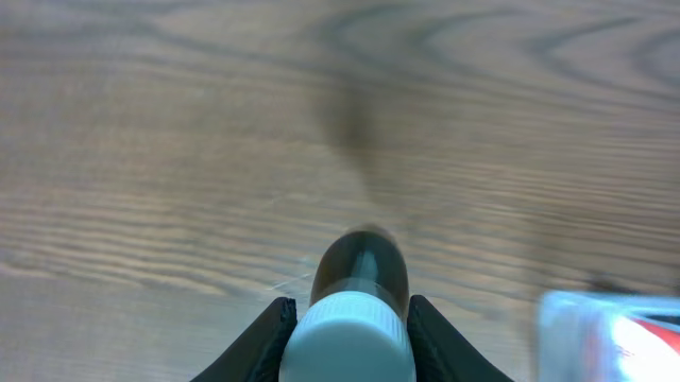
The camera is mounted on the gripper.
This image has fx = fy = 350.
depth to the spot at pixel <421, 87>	0.32 metres
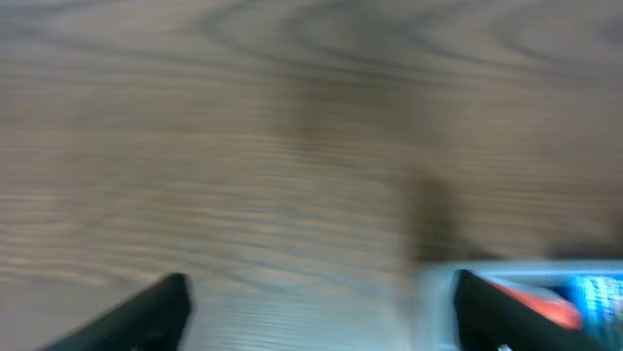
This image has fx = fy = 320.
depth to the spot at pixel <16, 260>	0.29 metres
